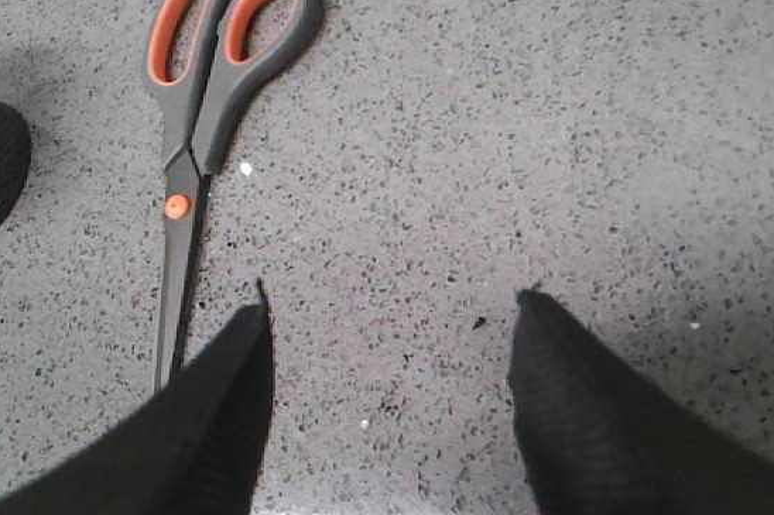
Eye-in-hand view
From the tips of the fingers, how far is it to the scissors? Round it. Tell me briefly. About 19 cm straight-line.
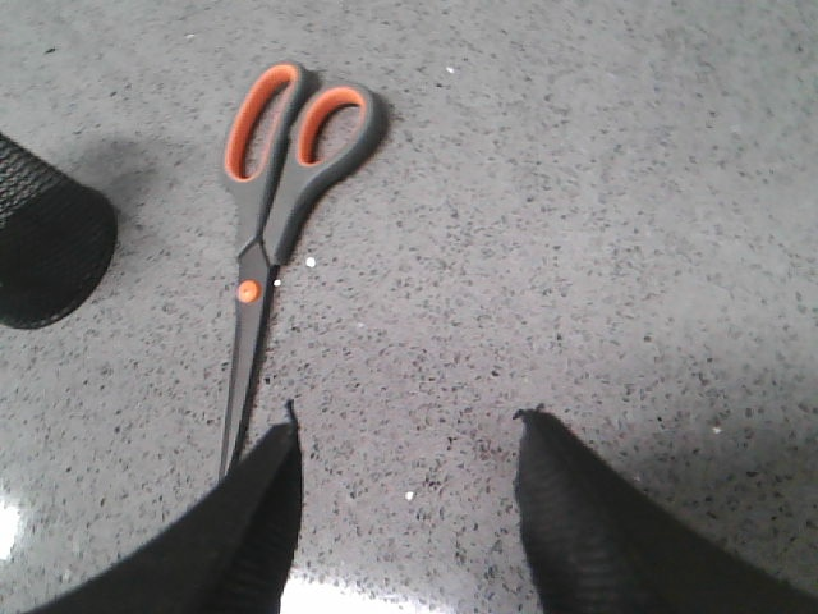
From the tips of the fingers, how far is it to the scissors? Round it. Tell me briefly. About 19 cm straight-line.
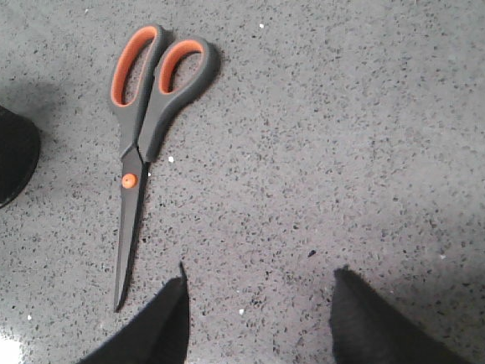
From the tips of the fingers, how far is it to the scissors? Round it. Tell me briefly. About 19 cm straight-line.
